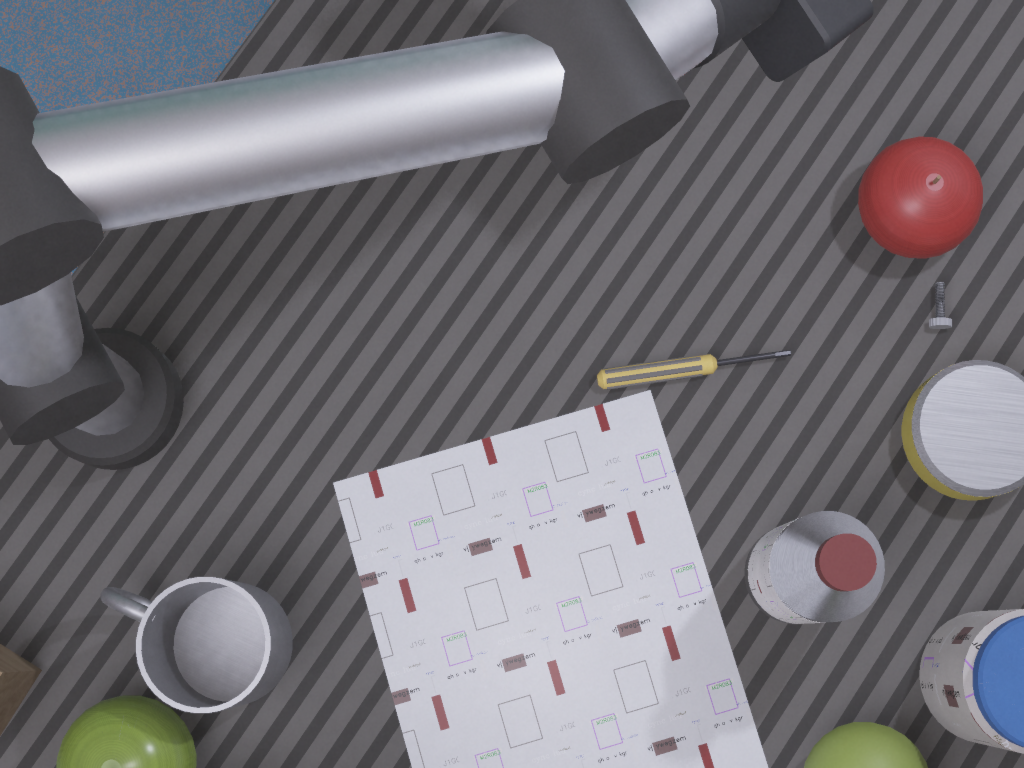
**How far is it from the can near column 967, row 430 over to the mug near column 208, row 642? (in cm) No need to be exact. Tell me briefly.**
Approximately 49 centimeters.

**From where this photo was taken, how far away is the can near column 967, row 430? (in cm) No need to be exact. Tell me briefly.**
I'd estimate 97 centimeters.

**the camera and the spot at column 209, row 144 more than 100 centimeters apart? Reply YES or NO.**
NO.

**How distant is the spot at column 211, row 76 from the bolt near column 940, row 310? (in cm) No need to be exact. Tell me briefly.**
Approximately 109 centimeters.

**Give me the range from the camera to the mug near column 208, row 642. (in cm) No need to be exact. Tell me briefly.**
Estimated at 98 centimeters.

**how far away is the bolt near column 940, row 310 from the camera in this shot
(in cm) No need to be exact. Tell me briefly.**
It's 100 centimeters away.

